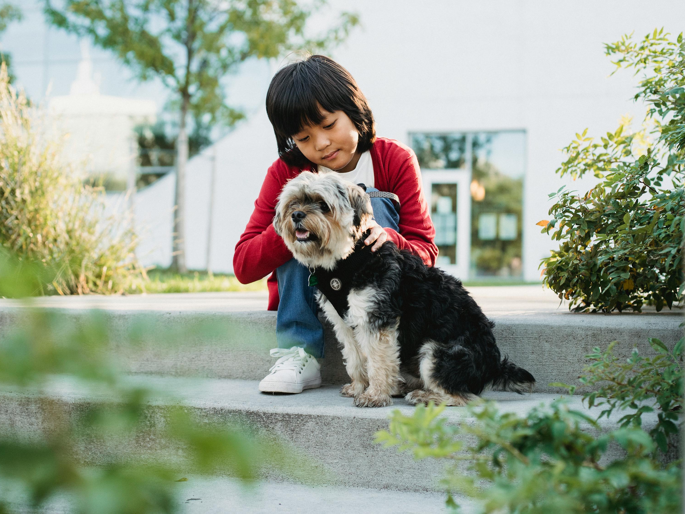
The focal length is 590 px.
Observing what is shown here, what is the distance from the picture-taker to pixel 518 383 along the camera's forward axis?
2.71m

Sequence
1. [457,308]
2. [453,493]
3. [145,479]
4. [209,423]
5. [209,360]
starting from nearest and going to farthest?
[145,479]
[209,423]
[453,493]
[457,308]
[209,360]

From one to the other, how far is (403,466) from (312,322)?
3.12 ft

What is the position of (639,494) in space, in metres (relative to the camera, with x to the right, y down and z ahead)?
(0.70, 0.56, 1.39)

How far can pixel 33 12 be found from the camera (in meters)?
16.5

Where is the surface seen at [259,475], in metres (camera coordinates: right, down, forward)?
(-0.09, 0.22, 0.61)

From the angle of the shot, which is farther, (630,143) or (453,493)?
(630,143)

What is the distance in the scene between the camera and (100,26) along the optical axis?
9863 millimetres

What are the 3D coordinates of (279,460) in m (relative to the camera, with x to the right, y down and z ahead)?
(-0.07, 0.23, 0.66)

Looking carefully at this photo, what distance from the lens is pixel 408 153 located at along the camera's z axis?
11.0ft

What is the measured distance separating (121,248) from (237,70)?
251 inches

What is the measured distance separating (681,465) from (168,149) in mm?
15230

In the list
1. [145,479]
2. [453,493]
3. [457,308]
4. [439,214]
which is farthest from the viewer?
[439,214]

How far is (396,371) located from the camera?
9.04 ft

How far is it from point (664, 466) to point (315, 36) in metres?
9.64

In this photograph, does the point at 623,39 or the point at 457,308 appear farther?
the point at 623,39

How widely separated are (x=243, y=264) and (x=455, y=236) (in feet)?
36.0

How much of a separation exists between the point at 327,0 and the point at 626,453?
10.3 meters

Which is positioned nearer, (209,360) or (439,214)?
(209,360)

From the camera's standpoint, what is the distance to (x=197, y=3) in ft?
34.4

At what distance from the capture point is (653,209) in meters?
2.86

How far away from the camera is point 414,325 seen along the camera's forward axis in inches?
108

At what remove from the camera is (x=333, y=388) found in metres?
3.17
